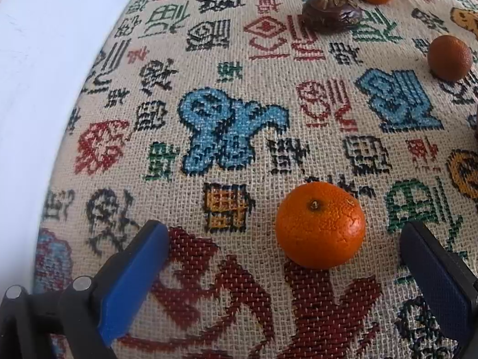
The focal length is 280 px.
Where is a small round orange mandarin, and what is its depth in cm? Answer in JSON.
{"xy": [320, 224], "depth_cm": 8.9}
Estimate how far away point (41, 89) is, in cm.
12.1
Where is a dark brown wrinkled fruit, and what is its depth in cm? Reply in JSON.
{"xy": [331, 12], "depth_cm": 17.5}
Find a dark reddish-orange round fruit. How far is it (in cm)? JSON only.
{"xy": [450, 58], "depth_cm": 14.6}
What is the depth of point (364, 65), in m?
0.170
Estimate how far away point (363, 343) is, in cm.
8.4
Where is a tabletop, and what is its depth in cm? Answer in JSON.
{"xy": [239, 61], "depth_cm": 17.3}
